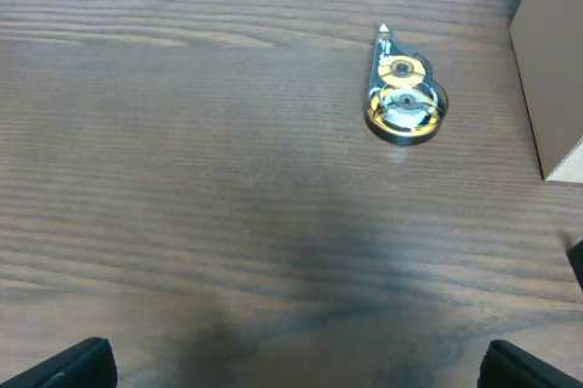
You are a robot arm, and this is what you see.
The side-to-side move that centers the gripper on the tape roller is 6.5 cm to the right.
Going by the hand-eye camera, the hand must shift toward the tape roller up.
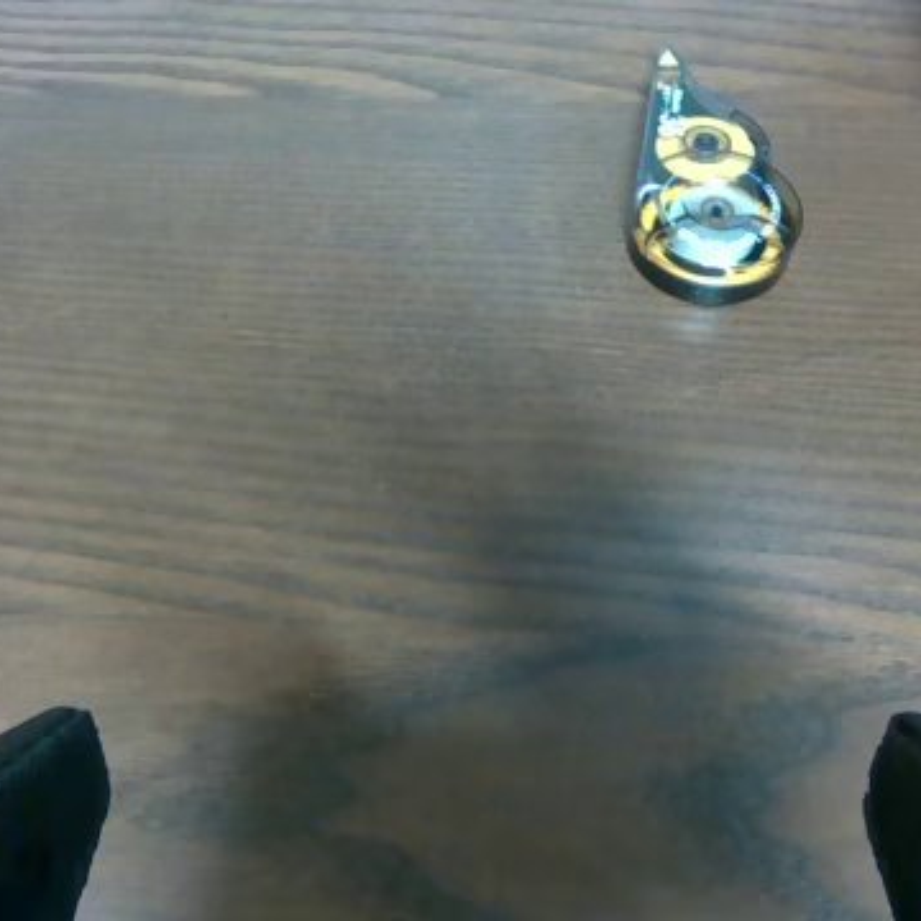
The side-to-side move that centers the gripper on the tape roller is 6.4 cm to the right.
Going by the hand-eye camera, the hand must shift toward the tape roller up.
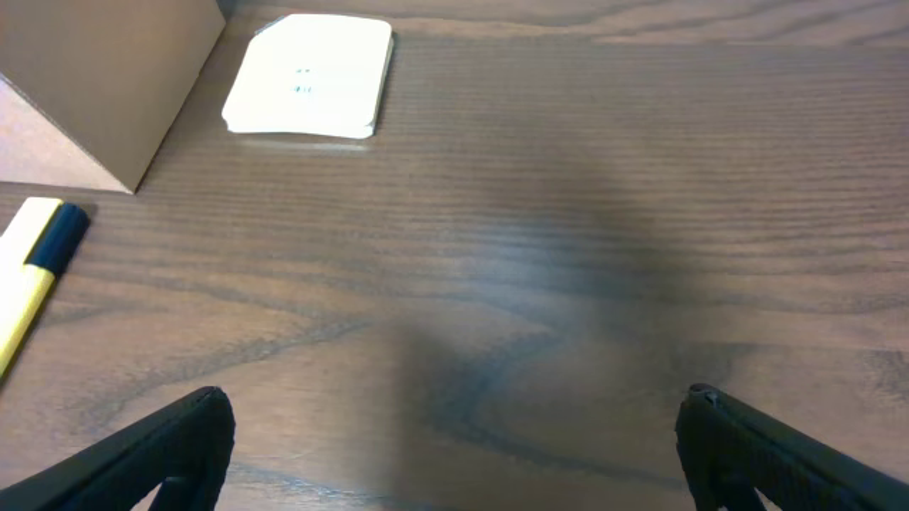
The side-to-side move that centers the gripper on the box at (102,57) is 15.0 cm to the left.
Going by the hand-eye camera, the hand must shift toward the box up.
